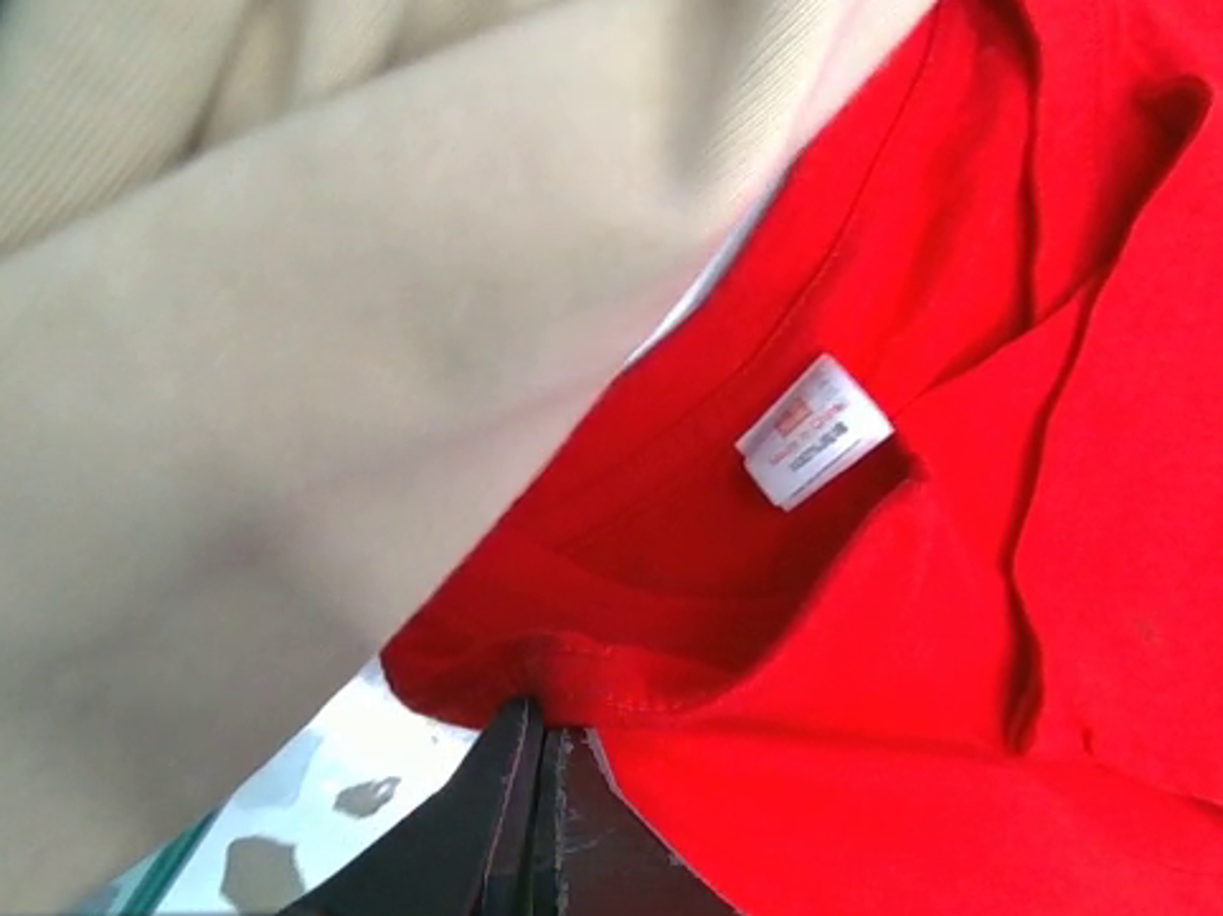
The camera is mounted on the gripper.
The camera sees the red cloth at a depth of 22.2 cm.
The camera sees the white label seen at column 818, row 432 at a depth of 19.1 cm.
The object referred to as the white label seen at column 818, row 432 is roughly 2.6 cm long.
The real width of the white label seen at column 818, row 432 is roughly 1.8 cm.
